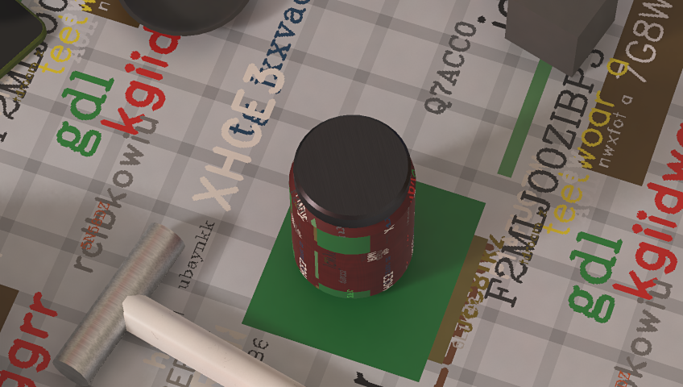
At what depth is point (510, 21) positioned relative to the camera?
1.74m

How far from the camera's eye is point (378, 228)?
5.226 ft

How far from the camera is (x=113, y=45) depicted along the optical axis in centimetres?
176.2

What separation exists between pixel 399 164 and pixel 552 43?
0.19 metres

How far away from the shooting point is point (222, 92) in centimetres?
174.5

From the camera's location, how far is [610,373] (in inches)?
65.14

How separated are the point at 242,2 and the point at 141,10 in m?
0.07

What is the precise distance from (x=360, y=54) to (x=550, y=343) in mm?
239

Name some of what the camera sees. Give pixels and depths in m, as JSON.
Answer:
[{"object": "jar", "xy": [352, 206], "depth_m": 1.579}]

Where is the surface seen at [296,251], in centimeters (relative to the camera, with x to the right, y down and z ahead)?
(-2.8, 3.6, 166.3)

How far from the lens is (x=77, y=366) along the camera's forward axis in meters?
1.63

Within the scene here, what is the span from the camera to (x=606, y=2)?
171.8 centimetres

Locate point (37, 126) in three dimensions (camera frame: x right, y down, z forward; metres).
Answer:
(-0.199, -0.044, 1.735)

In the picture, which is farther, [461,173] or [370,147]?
[461,173]

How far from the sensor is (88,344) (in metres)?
1.64

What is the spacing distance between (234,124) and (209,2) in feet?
0.30

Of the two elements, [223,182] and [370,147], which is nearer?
[370,147]
